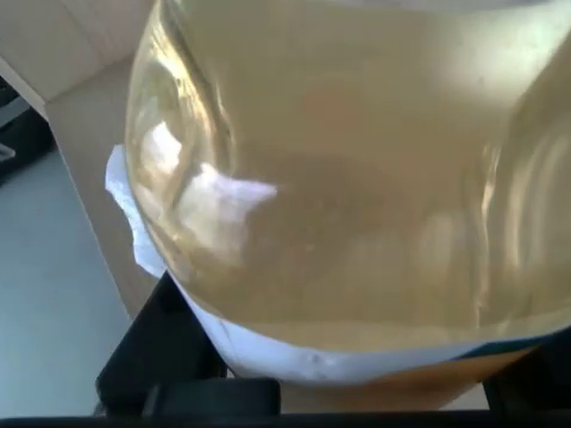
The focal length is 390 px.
Which is more close to camera, point <124, 222> or point <49, 87>?
Point <124, 222>

Between point <114, 93> and point <25, 230>, how much farther out is the latter in inches?
32.3 inches

How much distance lies between point <124, 222> and point <114, 93>, point to point in inches?
10.8 inches

Could you estimate how far point <11, 239> is from the camera in inches?
56.9 inches

